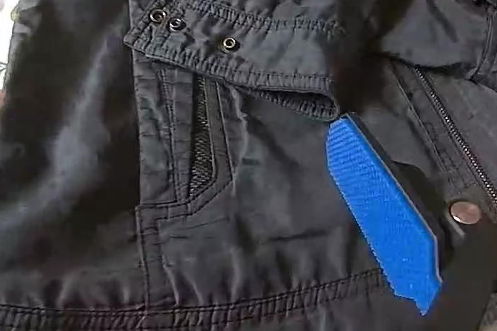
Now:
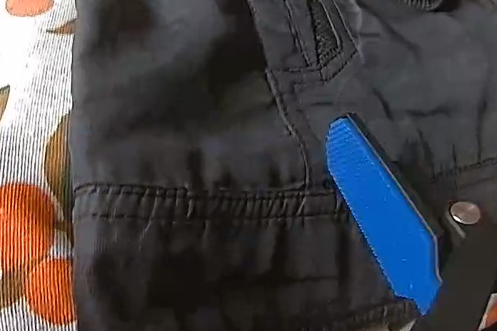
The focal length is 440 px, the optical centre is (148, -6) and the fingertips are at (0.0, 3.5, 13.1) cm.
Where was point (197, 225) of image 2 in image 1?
out of view
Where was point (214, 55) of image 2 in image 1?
[80, 205]
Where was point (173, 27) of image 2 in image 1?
[55, 178]
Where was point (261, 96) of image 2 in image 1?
[127, 232]
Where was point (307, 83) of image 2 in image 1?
[171, 217]
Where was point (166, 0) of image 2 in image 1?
[60, 147]
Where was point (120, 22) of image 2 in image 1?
[16, 172]
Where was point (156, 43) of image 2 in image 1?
[37, 194]
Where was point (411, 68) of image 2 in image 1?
[285, 192]
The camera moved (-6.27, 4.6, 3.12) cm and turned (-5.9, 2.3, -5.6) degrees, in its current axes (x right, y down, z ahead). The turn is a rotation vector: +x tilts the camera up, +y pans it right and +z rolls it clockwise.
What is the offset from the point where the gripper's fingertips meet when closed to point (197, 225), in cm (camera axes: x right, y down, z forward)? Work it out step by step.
Same point in image 1: out of view, so can't triangulate
Estimated depth ≈ 9.7 cm
Right of the camera ≈ 1.2 cm
Down from the camera ≈ 5.7 cm
Offset = (right, down, depth) - fingertips = (1.2, 5.7, 9.7) - (0.0, 3.5, 13.1) = (1.2, 2.2, -3.4) cm
Between the fingers? maybe
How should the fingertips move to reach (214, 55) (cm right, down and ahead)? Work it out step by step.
Same point in image 1: (80, 205)
Lens distortion: significant, but it mostly cancels in the depth
With the camera's turn undone = (80, 205) rotated by (5.9, -2.3, 5.6) degrees = (48, 145)
Shift in x = 48 - 214 = -166 px
Pixels from centre = 48 - 148 = -100 px
Depth = (focal length × move right - pixels from centre × move ahead) / shift = (440 × (-6.27) - (-100) × 3.12) / (-166) = (-2758.8 - (-312)) / (-166) = -2446.8 / (-166) = 14.7 cm
Right of the camera = (x - centre x) × depth / focal length = (214 - 148) × 14.7 / 440 = 2.2 cm
Down from the camera = (y - centre y) × depth / focal length = (55 - (-6)) × 14.7 / 440 = 2.0 cm
Offset = (right, down, depth) - fingertips = (2.2, 2.0, 14.7) - (0.0, 3.5, 13.1) = (2.2, -1.5, 1.6) cm
Between the fingers? no
